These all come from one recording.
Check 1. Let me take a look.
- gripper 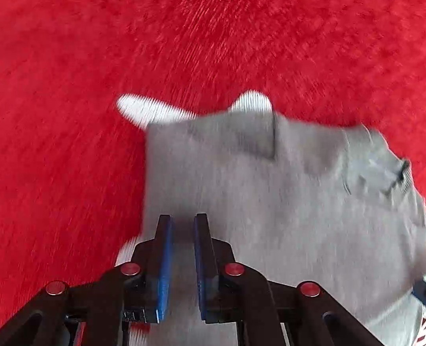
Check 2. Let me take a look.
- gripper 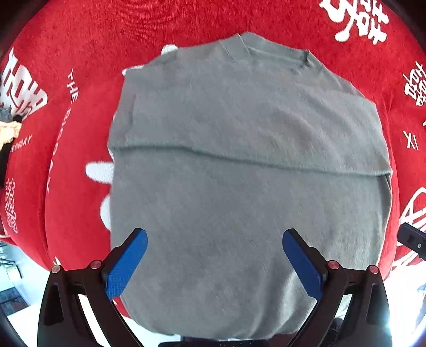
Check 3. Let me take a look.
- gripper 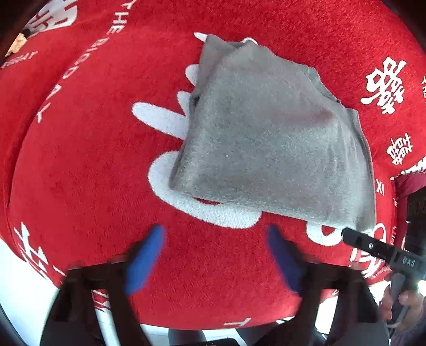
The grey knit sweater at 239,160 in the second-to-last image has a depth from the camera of 16 cm.
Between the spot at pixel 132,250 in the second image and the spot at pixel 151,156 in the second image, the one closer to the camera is the spot at pixel 132,250 in the second image.
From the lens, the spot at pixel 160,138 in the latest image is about 17 cm away.
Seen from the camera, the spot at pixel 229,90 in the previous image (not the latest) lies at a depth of 18 cm.
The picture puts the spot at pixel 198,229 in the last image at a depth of 15 cm.
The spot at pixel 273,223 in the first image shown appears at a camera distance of 18 cm.
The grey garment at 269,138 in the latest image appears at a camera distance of 17 cm.
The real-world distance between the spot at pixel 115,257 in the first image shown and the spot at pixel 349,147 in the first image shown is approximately 23 cm.
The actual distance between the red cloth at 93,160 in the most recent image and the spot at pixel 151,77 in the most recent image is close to 13 cm.
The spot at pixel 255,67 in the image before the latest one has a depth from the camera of 19 cm.
